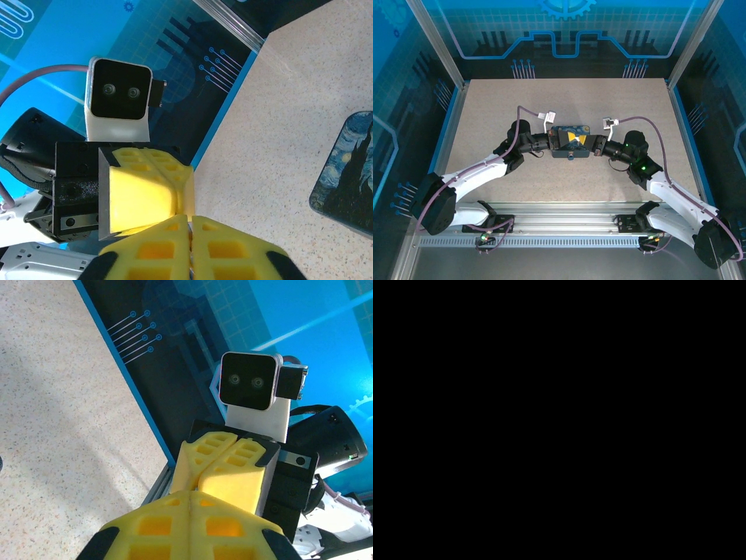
how far left-right is the tin seen at (349, 174) relative to the hand
16.9 centimetres right

How far forward along the approach axis does the tin seen at (349, 174) sit relative to the gripper's fingertips?
roughly 13.2 centimetres

